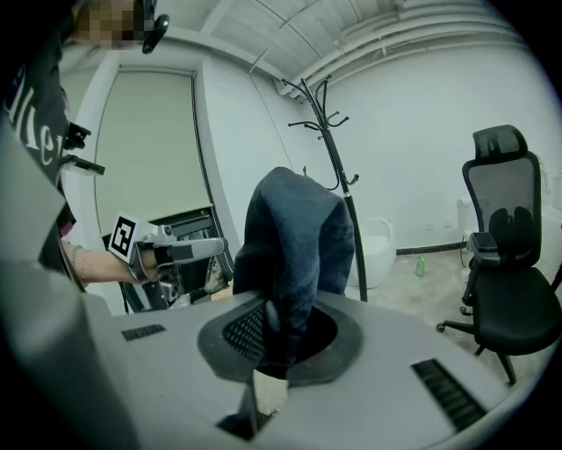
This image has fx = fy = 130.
Question: Does point (265, 167) lie farther from the camera than point (351, 155)? Write 1 for yes and 0 for no.
Answer: 0

Question: Does point (216, 163) lie farther from the camera than point (366, 268)? Write 1 for yes and 0 for no.
Answer: 0

Question: Does point (397, 166) lie farther from the camera than point (211, 164)? Write 1 for yes and 0 for no.
Answer: 1

Question: Distance between point (211, 164) and point (366, 268) please
No need to be exact.
Answer: 1.58 metres

Question: Camera distance of point (395, 247)? No need to be exact.
Answer: 1.16 metres

Question: Straight-line distance, point (395, 247) to point (397, 166)? No need to be exact.
Answer: 0.97 metres

Question: Judging from the image, how far is point (216, 163) from point (265, 167)? No need to be exact.
Answer: 0.44 metres

